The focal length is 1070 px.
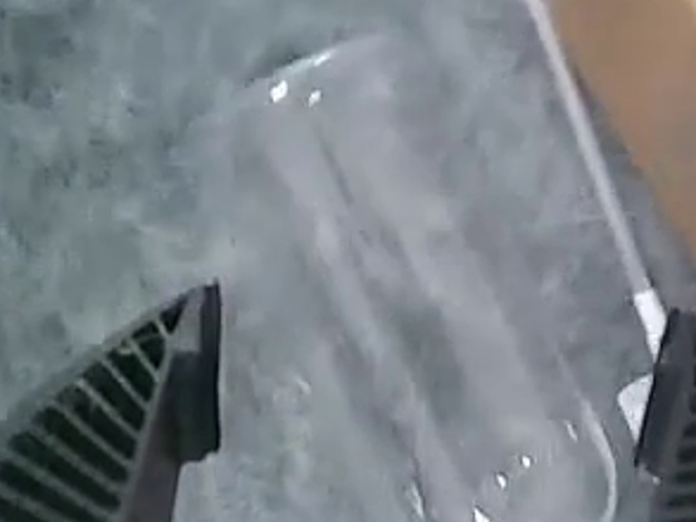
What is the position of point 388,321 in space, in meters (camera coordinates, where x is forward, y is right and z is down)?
(0.217, 0.008, 0.012)

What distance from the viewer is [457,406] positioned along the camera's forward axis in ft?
0.699

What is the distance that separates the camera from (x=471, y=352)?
0.715 feet

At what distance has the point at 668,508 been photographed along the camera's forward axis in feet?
0.329

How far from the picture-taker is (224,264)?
0.713 feet

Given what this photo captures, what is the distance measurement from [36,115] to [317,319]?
0.236ft

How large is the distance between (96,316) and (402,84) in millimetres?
79

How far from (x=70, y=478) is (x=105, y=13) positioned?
144 mm

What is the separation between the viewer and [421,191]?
0.731 ft

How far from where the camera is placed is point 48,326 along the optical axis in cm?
21.4

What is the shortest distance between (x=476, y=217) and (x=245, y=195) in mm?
48

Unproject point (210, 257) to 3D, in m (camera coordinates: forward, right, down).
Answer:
(0.218, -0.028, -0.001)

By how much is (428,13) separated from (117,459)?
152mm

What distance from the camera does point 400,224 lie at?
0.726ft

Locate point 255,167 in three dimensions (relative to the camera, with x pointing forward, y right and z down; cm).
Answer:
(22.1, -1.9, -1.9)

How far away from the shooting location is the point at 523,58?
0.765 feet

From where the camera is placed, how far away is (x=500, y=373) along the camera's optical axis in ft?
0.717

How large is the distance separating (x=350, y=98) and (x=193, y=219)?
1.63 inches
